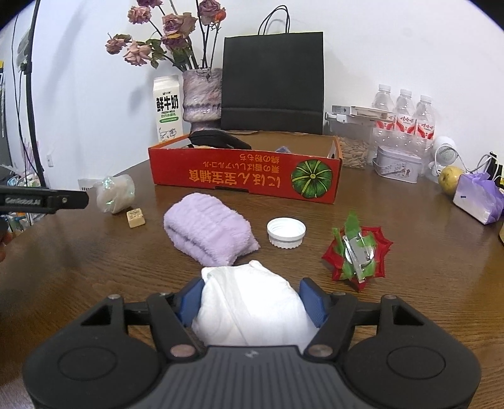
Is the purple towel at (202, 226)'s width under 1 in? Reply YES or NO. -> NO
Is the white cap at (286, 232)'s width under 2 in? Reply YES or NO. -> YES
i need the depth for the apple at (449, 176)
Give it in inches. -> 14.7 in
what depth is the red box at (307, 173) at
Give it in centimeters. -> 31.6 cm
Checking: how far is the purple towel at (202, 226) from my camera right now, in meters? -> 0.206 m
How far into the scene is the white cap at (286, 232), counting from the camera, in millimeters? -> 237 mm
